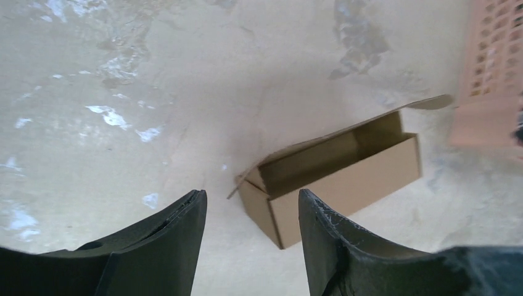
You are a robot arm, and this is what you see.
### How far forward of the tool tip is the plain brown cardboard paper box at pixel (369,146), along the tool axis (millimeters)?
152mm

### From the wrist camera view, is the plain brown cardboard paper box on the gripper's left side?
no

